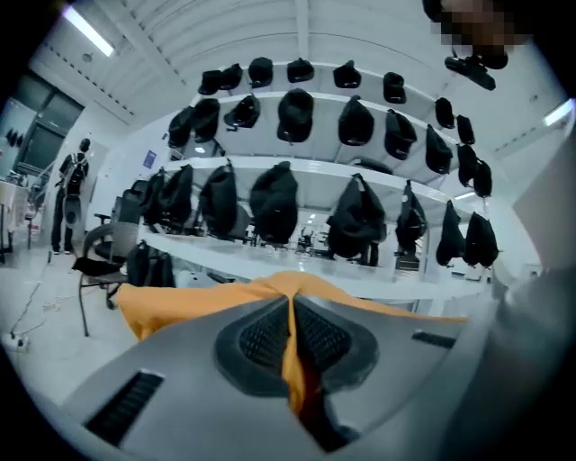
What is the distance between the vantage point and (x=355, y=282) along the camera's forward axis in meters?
0.39

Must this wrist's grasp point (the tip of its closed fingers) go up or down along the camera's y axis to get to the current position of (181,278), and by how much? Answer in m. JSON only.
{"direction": "down", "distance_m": 0.240}

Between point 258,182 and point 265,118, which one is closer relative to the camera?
point 258,182

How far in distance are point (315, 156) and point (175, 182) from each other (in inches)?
37.59

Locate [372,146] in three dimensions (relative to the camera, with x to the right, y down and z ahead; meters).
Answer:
(0.543, -0.555, 0.726)

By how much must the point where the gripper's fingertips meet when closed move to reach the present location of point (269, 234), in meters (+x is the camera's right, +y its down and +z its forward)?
(-0.065, -0.042, 0.278)

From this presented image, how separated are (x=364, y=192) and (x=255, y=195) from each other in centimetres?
31.5

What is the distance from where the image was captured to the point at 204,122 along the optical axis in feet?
1.45

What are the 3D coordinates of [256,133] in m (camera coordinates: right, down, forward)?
(-0.225, -0.655, 0.789)

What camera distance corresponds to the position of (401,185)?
15.55 inches

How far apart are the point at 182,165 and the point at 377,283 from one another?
2.908ft

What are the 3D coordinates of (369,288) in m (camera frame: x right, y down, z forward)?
(0.260, 0.189, 0.385)

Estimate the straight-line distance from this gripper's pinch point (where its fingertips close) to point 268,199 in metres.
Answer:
0.28

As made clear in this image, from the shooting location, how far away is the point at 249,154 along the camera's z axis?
106.5 cm

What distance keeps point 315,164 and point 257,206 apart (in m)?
0.24

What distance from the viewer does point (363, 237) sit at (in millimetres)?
325

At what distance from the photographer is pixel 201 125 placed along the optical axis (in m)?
0.44

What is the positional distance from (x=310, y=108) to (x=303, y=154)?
2.013 ft

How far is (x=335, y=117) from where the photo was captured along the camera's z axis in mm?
563

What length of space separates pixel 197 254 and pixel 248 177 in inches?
14.02

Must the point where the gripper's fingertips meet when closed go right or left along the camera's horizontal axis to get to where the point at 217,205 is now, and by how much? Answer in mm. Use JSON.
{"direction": "left", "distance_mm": 222}

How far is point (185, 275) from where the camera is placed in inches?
27.87

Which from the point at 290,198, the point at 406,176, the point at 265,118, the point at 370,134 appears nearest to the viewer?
the point at 290,198

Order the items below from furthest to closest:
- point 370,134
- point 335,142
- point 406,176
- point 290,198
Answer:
point 406,176
point 335,142
point 370,134
point 290,198

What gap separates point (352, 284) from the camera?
39.1cm

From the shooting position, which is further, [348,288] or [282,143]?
[282,143]

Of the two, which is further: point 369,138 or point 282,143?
point 282,143
